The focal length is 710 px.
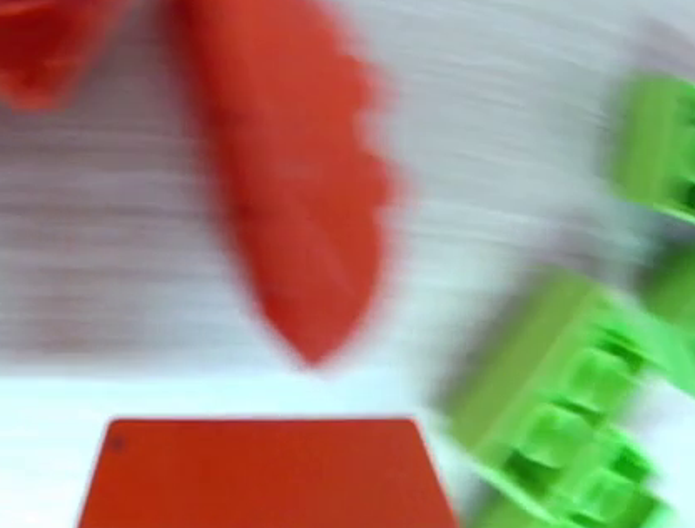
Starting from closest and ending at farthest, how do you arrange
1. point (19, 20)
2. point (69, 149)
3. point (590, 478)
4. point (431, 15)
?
1. point (19, 20)
2. point (69, 149)
3. point (431, 15)
4. point (590, 478)

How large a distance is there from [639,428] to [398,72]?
0.432 feet

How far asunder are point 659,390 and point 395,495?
0.548ft

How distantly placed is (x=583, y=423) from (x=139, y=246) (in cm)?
10.4

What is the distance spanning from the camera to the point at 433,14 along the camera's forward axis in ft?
0.445

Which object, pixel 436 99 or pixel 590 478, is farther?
pixel 590 478

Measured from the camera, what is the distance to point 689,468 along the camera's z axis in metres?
0.218

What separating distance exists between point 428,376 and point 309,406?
2.9 cm

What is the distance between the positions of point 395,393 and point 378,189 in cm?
6.4

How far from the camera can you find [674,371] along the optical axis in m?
0.177

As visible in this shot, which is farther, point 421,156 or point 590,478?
point 590,478

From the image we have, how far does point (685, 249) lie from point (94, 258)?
15.2cm

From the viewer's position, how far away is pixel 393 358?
151 millimetres

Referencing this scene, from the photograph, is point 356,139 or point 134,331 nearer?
point 356,139

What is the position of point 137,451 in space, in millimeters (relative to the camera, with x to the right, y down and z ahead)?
(-19, 17, 60)

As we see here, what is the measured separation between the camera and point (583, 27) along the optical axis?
152mm

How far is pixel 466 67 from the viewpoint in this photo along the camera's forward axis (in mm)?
142

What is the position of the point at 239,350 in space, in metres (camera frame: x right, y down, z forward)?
(-0.021, 0.017, 0.136)

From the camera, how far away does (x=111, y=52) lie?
0.112m

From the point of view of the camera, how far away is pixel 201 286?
0.129m

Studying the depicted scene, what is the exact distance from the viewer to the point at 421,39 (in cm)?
13.6

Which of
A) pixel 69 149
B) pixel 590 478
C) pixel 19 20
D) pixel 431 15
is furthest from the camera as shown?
pixel 590 478

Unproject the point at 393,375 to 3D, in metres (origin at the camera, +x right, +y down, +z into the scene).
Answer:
(0.010, 0.024, 0.152)
